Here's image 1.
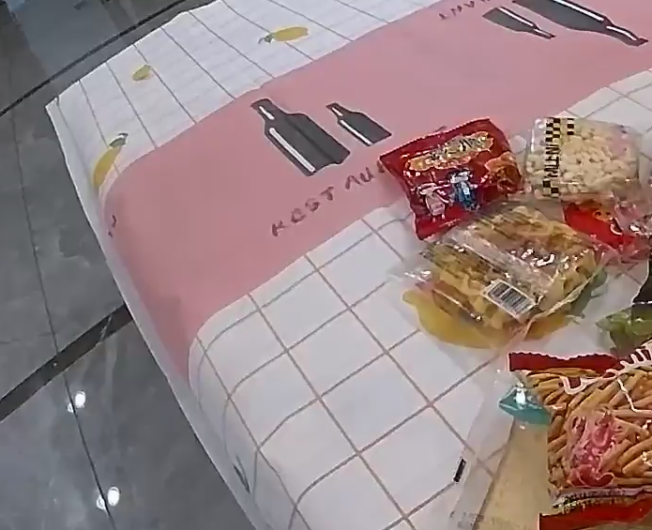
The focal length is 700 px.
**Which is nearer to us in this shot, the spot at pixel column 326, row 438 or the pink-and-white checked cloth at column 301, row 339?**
the spot at pixel column 326, row 438

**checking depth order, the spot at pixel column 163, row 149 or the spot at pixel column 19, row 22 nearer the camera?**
the spot at pixel column 163, row 149

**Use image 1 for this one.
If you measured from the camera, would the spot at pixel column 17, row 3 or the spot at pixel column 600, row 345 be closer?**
the spot at pixel column 600, row 345

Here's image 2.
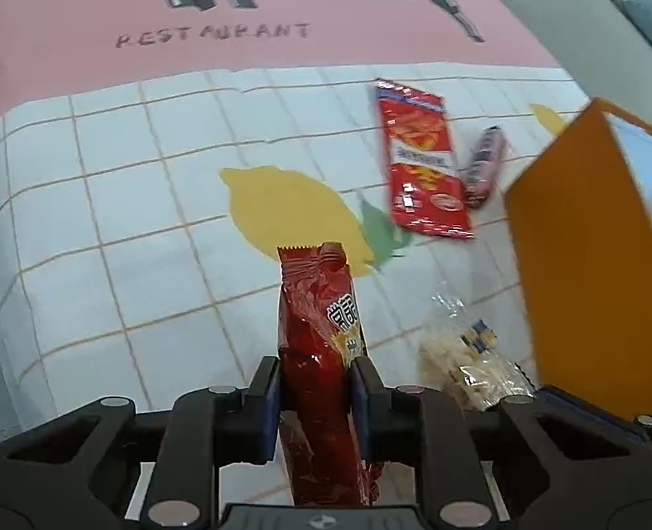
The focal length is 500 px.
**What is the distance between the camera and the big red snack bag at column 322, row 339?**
0.133 meters

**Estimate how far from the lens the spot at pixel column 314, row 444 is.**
0.136 meters

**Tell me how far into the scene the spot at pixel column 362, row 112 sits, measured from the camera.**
0.361 meters

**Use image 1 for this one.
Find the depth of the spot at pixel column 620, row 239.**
0.394 meters

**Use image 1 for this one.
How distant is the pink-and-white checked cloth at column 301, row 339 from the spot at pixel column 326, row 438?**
0.081 meters

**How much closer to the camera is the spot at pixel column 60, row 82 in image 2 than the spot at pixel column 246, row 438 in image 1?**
0.131 meters

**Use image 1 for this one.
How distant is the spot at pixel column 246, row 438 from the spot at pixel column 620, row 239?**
0.256 meters

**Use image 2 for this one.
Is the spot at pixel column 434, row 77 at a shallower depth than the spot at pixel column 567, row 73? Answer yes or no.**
yes

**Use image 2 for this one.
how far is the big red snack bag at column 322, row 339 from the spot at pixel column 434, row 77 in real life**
0.355 meters

